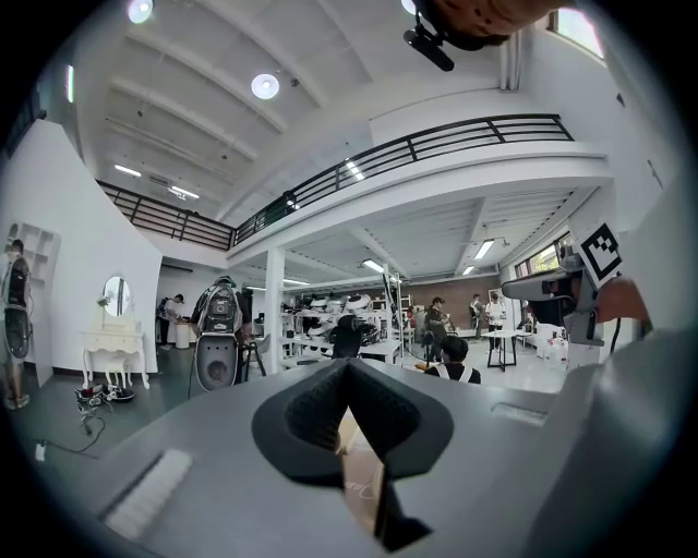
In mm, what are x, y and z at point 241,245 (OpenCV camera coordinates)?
(-2535, -756, 3502)

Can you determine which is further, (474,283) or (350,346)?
(474,283)

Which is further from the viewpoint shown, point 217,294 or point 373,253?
point 373,253

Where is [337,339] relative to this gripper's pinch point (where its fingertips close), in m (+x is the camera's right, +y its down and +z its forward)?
(-0.124, 0.640, 1.655)

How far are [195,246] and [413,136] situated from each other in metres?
5.255

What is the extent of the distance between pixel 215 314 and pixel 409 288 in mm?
6040

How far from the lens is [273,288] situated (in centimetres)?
272.7

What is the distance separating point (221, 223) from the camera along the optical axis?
404.0 cm

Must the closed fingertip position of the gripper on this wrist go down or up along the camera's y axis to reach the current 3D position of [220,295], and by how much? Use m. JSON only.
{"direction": "down", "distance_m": 0.103}

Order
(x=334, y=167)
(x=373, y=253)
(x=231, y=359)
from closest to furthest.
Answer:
(x=231, y=359) → (x=334, y=167) → (x=373, y=253)

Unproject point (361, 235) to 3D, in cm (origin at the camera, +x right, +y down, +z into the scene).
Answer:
(23.6, -72.5, 281.8)

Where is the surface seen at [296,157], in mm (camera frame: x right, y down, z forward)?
(-1292, -2996, 3479)

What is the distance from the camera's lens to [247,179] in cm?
456.2

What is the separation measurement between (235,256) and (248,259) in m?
0.704

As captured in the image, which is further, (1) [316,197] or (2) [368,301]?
(1) [316,197]

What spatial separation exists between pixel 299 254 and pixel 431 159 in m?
3.362

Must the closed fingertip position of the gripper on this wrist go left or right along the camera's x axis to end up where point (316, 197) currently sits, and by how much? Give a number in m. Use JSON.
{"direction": "left", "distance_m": 0.617}

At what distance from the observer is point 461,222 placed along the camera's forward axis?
257.8cm

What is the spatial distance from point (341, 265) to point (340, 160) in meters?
3.591

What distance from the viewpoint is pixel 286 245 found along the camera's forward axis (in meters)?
2.832

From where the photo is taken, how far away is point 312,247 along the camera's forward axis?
12.011 ft

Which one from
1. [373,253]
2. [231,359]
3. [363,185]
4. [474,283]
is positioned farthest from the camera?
[474,283]

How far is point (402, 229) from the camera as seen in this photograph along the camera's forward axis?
291.2 cm

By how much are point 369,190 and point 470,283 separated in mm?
5367

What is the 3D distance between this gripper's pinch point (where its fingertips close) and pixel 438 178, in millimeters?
2111

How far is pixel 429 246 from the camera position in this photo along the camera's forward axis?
3.694 m

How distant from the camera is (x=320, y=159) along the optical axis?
4805 millimetres
